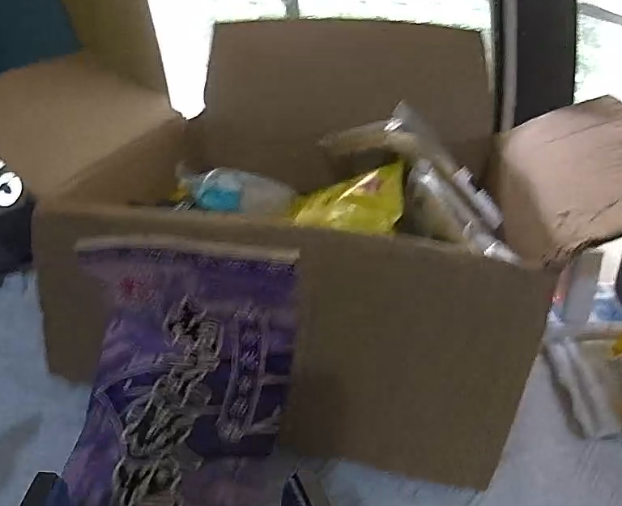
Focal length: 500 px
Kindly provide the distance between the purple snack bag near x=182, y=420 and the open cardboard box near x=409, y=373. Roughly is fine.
0.11 metres
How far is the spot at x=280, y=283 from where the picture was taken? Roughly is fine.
0.21 metres
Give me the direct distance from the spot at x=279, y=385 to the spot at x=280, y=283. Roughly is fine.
0.05 metres
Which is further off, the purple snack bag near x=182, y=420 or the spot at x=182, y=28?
the spot at x=182, y=28
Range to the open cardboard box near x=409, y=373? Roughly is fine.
0.22 metres
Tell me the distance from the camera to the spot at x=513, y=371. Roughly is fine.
0.21 metres
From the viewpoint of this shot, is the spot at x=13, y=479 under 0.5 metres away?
yep
